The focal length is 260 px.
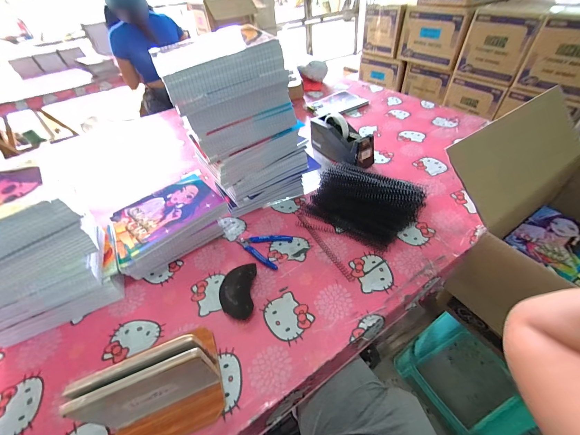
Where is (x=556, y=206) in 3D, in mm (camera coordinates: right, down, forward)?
(750, -30, 729)

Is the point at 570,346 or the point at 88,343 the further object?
the point at 88,343

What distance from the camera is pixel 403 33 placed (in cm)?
170.1

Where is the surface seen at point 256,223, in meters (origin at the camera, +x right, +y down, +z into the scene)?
(-0.079, 0.014, 0.613)

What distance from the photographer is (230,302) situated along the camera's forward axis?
45.4 cm

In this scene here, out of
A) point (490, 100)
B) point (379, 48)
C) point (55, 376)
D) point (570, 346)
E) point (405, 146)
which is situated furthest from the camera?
point (379, 48)

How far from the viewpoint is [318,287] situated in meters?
0.484

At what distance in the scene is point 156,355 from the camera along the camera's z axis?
30.9 centimetres

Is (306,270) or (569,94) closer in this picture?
(306,270)

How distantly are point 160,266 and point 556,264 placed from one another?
90.3 centimetres

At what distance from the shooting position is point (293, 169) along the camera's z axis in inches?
25.27

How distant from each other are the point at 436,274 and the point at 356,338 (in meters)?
0.196

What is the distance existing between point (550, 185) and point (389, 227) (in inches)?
21.07

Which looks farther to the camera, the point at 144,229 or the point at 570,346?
the point at 144,229

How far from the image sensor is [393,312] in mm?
450

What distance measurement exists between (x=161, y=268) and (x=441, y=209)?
0.625 metres

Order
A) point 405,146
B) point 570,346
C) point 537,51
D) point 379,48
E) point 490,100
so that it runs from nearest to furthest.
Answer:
point 570,346 → point 405,146 → point 537,51 → point 490,100 → point 379,48

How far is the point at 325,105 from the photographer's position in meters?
1.027

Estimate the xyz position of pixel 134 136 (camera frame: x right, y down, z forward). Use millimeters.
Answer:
(-1259, -652, 2091)

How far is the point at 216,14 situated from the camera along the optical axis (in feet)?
5.767

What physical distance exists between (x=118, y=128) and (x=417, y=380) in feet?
8.225

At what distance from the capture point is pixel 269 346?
41.9 cm

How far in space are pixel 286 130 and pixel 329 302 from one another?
363 mm
